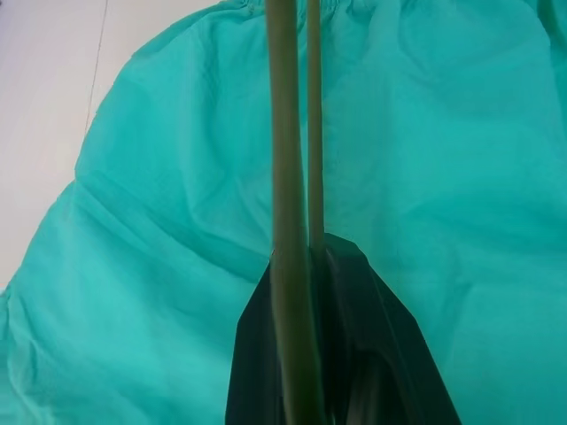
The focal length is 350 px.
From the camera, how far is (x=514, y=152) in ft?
0.418

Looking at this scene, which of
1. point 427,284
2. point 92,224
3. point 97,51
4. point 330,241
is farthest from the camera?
point 97,51

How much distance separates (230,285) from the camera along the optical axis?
0.154 m

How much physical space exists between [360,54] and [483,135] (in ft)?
0.211

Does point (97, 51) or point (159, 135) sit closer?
point (159, 135)

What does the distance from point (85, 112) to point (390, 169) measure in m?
0.267

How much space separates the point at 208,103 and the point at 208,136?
1.9 cm

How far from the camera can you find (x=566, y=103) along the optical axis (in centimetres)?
12.9

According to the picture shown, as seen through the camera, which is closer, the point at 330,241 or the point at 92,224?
the point at 330,241

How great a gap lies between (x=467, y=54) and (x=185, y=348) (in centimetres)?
17.2

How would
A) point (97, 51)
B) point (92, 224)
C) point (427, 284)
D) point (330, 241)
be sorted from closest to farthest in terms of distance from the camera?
point (330, 241)
point (427, 284)
point (92, 224)
point (97, 51)

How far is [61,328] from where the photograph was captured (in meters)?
0.191

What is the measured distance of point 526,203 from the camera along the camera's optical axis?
12.3 cm

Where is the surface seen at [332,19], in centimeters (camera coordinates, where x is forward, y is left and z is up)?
(16.7, -2.4, 9.4)

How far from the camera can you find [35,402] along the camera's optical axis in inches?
7.36

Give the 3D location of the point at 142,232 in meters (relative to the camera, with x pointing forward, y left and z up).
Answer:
(0.179, 0.073, -0.009)

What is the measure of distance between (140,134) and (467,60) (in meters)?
0.169

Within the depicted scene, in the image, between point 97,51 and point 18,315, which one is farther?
point 97,51

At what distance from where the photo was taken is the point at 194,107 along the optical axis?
18.7 cm

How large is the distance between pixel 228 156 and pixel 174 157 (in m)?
0.032

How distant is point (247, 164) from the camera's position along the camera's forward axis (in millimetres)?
175

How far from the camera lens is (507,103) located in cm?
13.4

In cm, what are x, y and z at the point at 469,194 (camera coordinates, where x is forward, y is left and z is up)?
(12.9, -6.9, 0.7)
